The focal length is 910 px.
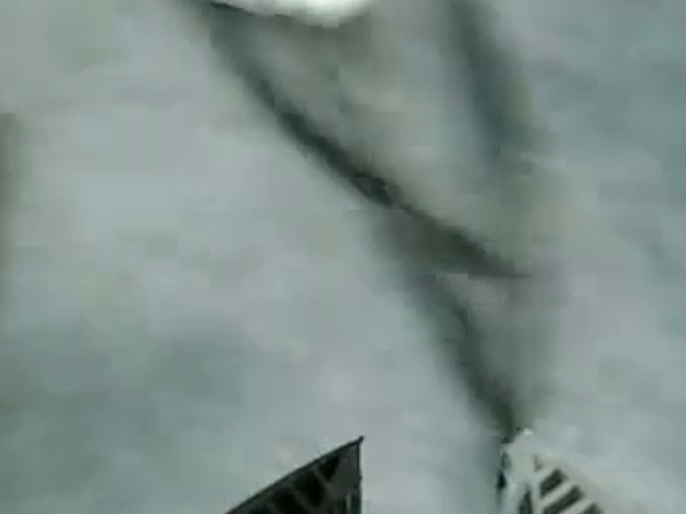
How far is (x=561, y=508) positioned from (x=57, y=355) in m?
0.130

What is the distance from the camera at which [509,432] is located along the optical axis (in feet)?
0.623

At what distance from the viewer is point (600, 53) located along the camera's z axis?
0.171 meters

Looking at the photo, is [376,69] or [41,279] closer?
[376,69]

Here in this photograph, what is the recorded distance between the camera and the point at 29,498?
0.695ft

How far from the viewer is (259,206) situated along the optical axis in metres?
0.188

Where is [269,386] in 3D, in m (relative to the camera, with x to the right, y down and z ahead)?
(-0.016, 0.028, 0.196)

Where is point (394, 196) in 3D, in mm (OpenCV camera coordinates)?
(10, -12, 183)

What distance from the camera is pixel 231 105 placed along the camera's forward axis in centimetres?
18.4

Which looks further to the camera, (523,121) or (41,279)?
(41,279)

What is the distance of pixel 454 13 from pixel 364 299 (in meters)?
0.058

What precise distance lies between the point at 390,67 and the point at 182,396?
0.271ft

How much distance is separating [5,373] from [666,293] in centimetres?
14.3

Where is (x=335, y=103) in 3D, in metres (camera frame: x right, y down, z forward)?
(-0.001, -0.030, 0.181)

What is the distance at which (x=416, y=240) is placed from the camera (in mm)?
184

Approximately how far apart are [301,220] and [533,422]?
0.064 m

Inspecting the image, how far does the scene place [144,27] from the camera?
18.3 cm

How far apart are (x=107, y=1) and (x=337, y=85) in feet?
0.152

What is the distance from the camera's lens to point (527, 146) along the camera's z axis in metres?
0.177

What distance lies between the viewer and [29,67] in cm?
18.9
